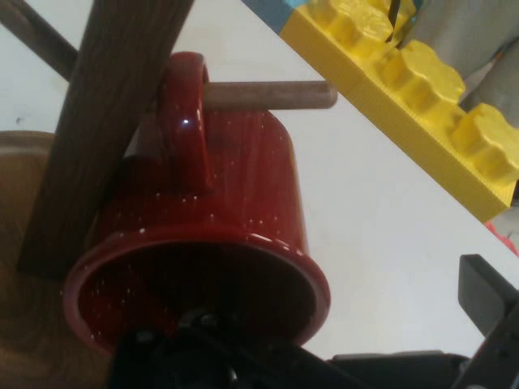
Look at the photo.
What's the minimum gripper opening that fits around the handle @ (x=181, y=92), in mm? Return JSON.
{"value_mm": 15}
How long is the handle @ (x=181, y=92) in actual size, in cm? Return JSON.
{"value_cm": 5}
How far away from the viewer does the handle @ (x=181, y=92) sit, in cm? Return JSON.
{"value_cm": 15}
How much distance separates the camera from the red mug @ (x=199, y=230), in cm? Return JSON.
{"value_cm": 15}
